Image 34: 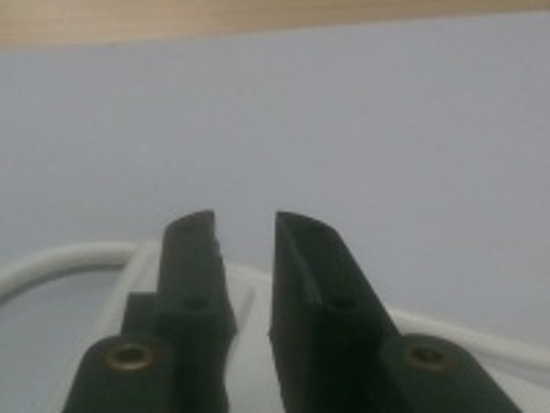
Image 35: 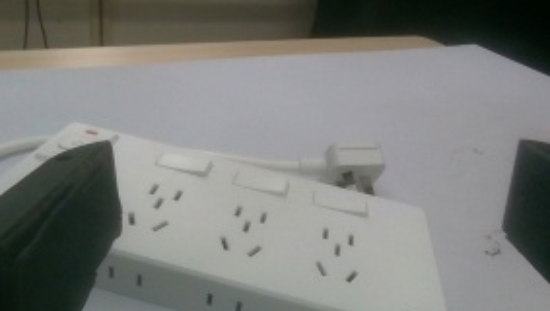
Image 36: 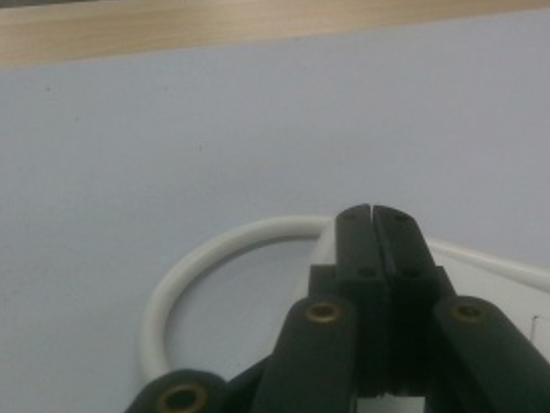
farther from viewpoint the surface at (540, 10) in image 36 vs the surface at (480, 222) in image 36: The surface at (540, 10) in image 36
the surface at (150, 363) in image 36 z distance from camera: 12 cm
